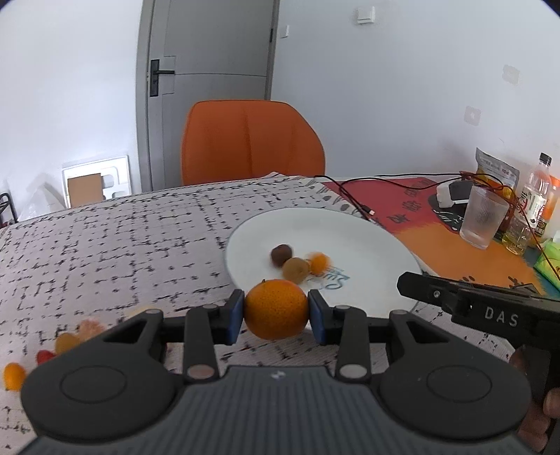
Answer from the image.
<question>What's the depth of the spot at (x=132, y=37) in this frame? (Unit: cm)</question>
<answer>That's 100.0 centimetres.</answer>
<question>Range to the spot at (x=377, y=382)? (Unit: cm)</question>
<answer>Close to 5.5 centimetres.</answer>
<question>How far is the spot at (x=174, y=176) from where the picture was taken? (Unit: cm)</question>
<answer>That's 156.9 centimetres.</answer>
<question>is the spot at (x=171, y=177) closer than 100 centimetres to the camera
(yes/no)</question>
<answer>No.</answer>
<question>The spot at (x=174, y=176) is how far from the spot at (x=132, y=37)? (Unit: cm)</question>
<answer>About 95.9 centimetres, straight-line.</answer>
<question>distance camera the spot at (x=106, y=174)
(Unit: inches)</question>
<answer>The depth is 52.1 inches.</answer>
